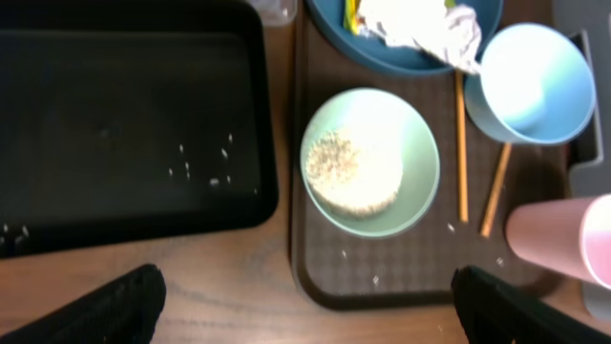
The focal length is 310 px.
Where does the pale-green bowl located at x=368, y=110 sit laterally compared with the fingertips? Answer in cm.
right: 5.5
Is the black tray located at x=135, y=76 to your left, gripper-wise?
Yep.
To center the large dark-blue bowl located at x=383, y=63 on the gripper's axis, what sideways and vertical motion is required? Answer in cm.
right: 6.5 / up: 4.0
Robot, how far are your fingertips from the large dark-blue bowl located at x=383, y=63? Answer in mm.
221
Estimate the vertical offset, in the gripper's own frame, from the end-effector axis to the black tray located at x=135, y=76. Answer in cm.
up: 3.0
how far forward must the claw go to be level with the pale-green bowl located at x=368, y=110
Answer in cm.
20.6
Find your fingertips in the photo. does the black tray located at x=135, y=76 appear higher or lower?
Higher.
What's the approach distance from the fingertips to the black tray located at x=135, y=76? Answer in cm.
20.0
